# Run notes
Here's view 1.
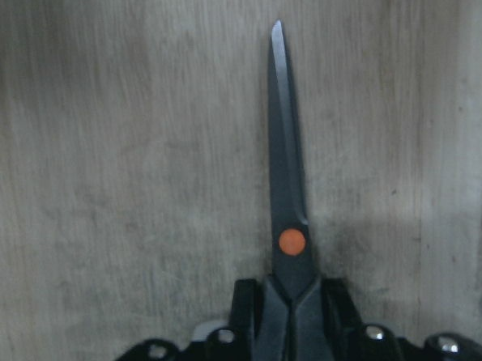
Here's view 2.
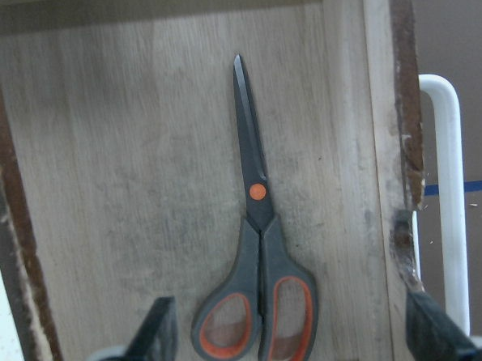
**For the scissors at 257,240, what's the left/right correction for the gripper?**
1.5 cm left

